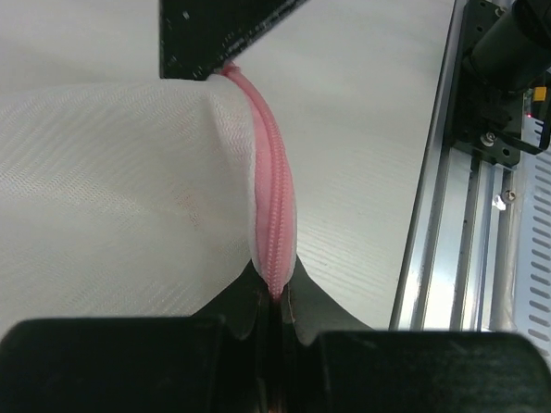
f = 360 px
(1) Range to the surface at 404,316? [m] Reply in plain English.
Solution: About 0.255 m from the camera.
(2) Find the depth of the surface at 436,343. [m] Reply in plain English.
Solution: Roughly 0.032 m.
(3) depth check: the surface at 325,166 beyond the surface at 451,90?
Solution: No.
